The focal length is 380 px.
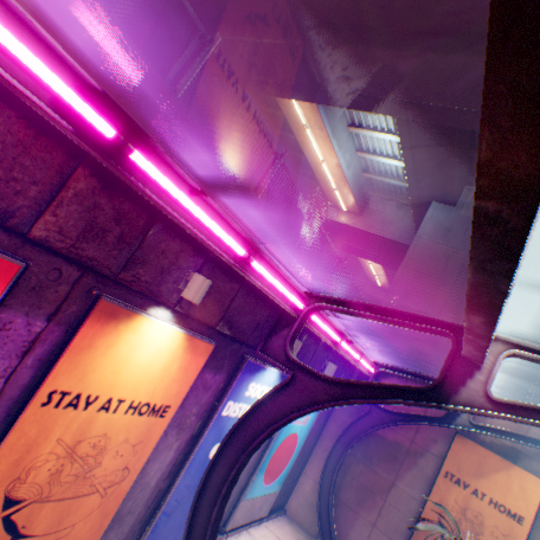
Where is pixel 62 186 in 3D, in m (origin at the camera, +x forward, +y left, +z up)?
(4.10, 2.14, 0.87)

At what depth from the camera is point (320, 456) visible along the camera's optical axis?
14.2m

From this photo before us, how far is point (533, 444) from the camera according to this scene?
10461mm

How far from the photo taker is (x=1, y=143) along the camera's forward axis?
3.58 meters

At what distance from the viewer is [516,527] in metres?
10.4

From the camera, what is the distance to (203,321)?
6.64m

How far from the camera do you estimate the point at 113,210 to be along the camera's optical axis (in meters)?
4.62

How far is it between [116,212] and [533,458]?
14.0 meters

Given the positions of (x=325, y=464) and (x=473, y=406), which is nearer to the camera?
(x=473, y=406)

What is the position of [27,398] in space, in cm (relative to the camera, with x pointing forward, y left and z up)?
(461, 276, -147)

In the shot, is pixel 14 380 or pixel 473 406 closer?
pixel 14 380

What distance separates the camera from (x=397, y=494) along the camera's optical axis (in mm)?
12712

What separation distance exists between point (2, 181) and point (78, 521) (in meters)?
5.08

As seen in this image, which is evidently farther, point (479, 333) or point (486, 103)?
point (479, 333)

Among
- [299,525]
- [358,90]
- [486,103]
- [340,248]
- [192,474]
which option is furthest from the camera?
[340,248]

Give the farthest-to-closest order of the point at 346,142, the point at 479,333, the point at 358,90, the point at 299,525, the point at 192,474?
the point at 346,142 > the point at 299,525 > the point at 358,90 > the point at 192,474 > the point at 479,333

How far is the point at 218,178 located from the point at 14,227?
2.72m

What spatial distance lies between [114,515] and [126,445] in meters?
1.63

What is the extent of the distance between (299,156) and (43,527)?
20614mm

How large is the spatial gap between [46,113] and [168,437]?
236 inches

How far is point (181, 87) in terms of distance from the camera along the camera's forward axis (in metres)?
5.23

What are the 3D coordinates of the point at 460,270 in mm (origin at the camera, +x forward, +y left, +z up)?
(14655, -7664, -15)

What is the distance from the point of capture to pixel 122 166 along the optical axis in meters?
3.50
